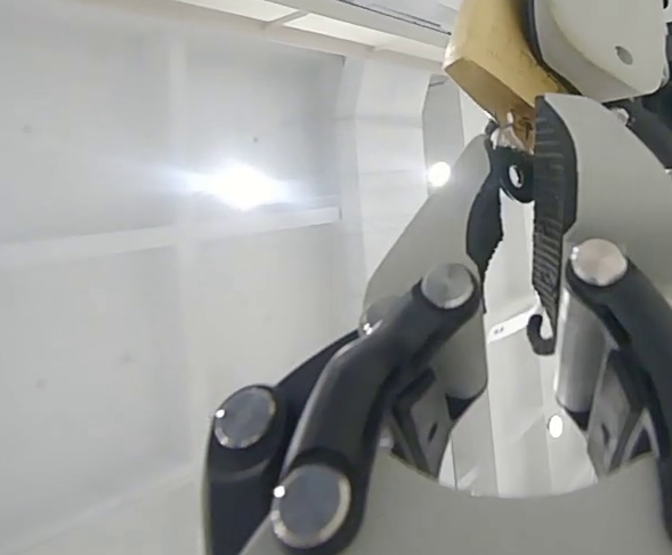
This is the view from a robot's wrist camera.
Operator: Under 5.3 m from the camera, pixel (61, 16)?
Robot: Yep.
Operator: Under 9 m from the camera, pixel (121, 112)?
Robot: Yep.
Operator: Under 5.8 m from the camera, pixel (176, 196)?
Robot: Yep.
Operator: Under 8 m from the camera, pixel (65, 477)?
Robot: Yep.
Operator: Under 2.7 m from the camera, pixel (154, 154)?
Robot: Nope.
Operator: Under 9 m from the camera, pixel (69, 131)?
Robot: Yep.
